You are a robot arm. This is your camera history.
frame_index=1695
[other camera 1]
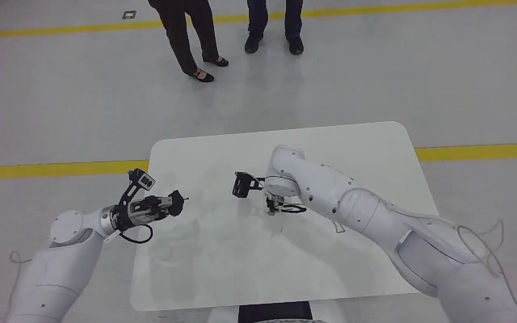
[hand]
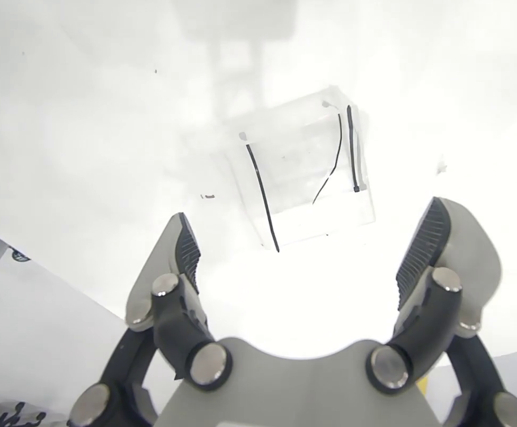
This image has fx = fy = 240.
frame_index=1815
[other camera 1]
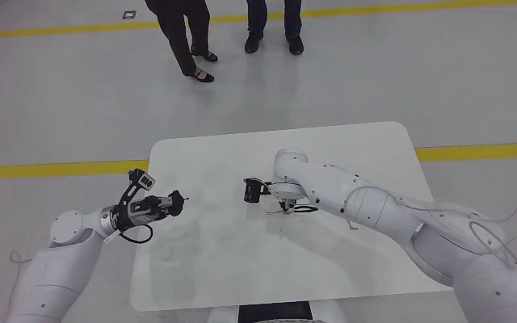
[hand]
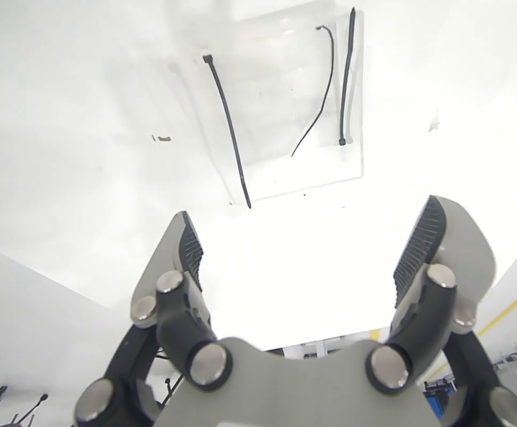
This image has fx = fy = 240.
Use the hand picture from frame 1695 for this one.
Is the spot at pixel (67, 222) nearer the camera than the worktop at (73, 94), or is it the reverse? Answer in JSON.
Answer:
{"value": "worktop at (73, 94)"}
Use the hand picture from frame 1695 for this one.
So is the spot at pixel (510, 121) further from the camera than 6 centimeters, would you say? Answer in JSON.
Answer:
{"value": true}
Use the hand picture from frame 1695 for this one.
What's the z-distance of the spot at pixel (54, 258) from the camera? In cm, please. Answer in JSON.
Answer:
{"value_cm": 29.1}
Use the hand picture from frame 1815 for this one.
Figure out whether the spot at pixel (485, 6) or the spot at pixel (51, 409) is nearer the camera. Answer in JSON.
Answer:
{"value": "spot at pixel (485, 6)"}
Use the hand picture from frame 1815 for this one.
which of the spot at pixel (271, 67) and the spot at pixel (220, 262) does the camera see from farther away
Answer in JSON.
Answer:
{"value": "spot at pixel (220, 262)"}
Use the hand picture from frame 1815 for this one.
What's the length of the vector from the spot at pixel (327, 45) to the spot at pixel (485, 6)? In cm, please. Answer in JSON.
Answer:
{"value_cm": 9.4}
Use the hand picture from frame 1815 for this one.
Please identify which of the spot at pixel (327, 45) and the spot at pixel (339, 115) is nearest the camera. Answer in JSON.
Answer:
{"value": "spot at pixel (327, 45)"}
